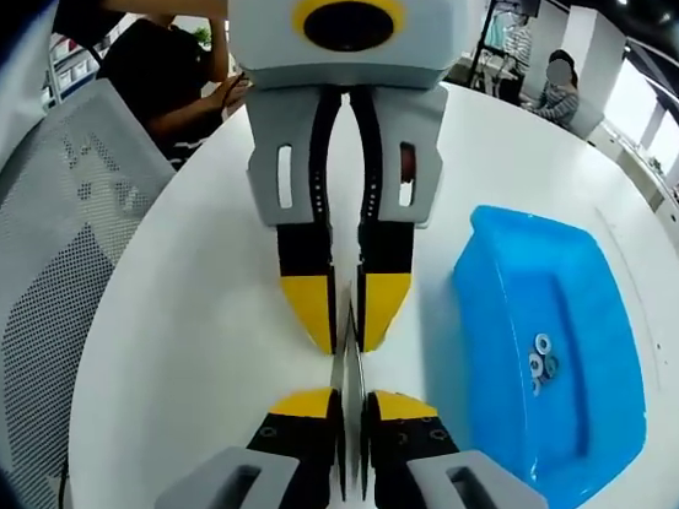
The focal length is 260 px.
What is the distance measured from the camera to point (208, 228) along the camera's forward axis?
18.5 centimetres

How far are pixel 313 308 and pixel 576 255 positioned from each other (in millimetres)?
198

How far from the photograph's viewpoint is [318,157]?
0.333 feet

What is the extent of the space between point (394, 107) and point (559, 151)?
531 mm

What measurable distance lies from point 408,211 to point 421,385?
91 mm

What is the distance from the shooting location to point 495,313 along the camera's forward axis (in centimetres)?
10.6

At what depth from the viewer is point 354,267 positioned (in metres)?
0.167

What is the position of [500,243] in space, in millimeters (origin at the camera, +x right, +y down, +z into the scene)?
(102, -9, 143)

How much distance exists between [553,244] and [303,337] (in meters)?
0.182

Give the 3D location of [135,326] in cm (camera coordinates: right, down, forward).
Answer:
(-14.1, 4.6, 13.2)

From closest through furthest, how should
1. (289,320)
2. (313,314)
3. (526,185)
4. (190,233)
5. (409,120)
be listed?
(409,120) → (313,314) → (289,320) → (190,233) → (526,185)

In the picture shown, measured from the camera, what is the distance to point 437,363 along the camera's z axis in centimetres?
12.8

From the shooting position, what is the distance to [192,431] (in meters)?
0.099

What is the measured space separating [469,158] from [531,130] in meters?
0.327

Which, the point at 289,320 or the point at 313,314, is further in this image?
the point at 289,320

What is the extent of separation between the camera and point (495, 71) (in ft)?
4.497

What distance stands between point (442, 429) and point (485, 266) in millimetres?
85

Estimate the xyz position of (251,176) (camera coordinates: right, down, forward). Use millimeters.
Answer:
(-37, -33, 100)

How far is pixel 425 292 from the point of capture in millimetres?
156

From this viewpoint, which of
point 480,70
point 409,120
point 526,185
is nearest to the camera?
point 409,120

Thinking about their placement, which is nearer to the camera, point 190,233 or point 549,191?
point 190,233

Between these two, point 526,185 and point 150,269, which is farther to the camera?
point 526,185

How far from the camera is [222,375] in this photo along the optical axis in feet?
0.395
